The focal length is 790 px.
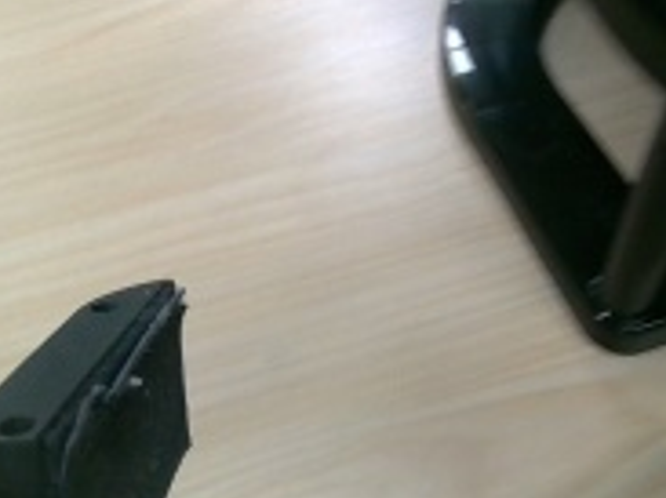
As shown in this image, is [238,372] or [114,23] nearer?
[238,372]

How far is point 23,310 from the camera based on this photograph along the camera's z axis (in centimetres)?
25.7

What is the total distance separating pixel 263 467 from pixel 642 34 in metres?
0.146

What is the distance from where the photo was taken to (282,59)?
32.9 cm

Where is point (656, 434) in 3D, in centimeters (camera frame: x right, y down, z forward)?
(9.2, 5.3, 21.7)

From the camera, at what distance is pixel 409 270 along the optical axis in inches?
10.15

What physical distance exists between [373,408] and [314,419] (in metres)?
0.017

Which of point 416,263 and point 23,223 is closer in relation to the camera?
point 416,263

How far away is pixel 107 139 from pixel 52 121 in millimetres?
26

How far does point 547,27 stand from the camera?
0.329 m

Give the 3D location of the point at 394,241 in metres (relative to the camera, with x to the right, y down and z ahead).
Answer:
(0.021, -0.002, 0.266)

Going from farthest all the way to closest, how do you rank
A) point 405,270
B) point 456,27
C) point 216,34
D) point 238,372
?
point 216,34
point 456,27
point 405,270
point 238,372

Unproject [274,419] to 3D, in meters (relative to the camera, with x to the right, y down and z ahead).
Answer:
(-0.016, 0.049, 0.227)

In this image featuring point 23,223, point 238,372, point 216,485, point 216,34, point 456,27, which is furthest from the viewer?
point 216,34

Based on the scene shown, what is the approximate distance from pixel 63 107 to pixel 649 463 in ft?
0.812

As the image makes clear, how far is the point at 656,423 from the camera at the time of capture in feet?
0.718

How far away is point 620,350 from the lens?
0.231m

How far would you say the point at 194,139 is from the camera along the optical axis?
30.2 centimetres

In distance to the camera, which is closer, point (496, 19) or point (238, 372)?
point (238, 372)

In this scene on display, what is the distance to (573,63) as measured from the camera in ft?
1.036

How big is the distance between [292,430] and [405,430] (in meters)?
0.032

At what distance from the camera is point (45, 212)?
0.283m

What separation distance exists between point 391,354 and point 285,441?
1.64 inches
